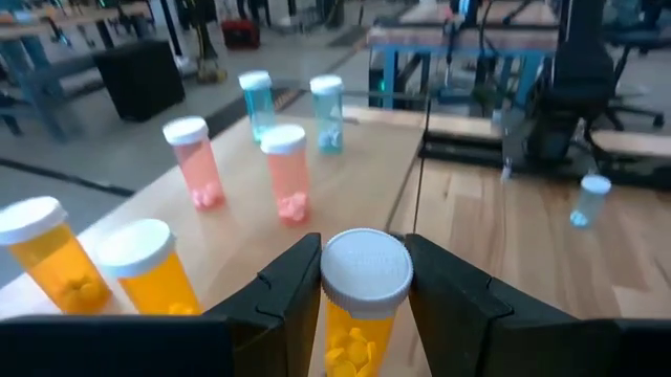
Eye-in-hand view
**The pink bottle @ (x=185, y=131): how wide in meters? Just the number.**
0.023

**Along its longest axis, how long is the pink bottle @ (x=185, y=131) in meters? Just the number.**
0.066

